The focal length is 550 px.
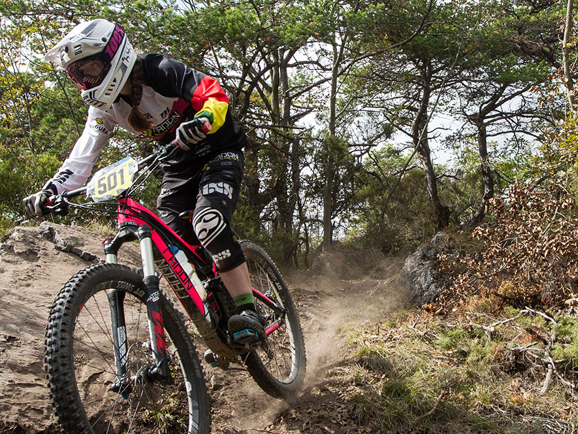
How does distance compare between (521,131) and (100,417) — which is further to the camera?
(521,131)

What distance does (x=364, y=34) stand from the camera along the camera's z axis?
1230cm

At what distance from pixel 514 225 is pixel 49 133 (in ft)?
28.1

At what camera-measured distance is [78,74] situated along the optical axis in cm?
301

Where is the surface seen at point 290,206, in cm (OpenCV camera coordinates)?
(11, -25, 1233)

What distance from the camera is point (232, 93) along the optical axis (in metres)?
12.3

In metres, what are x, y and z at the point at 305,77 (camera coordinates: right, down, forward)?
(0.58, -4.01, 15.77)

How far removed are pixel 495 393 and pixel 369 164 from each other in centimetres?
1080

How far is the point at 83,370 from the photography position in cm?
301

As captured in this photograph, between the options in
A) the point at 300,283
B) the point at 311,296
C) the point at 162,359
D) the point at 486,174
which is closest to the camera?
the point at 162,359

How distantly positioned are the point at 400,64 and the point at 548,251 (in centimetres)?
927

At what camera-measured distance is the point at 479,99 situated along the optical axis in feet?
48.0

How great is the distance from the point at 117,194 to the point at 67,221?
5881 mm

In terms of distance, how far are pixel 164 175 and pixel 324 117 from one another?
11549 millimetres

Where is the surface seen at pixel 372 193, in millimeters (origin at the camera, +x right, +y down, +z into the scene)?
(2101, -591, 13208)

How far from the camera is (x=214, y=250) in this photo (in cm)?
320

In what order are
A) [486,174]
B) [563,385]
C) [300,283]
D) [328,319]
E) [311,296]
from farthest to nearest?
[486,174]
[300,283]
[311,296]
[328,319]
[563,385]

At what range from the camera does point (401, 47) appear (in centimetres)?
1290

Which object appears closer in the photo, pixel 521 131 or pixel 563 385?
pixel 563 385

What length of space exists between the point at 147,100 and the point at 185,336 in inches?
53.0

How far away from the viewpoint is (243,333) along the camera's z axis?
122 inches

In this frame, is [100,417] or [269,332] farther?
[269,332]

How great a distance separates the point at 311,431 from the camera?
3.31 m
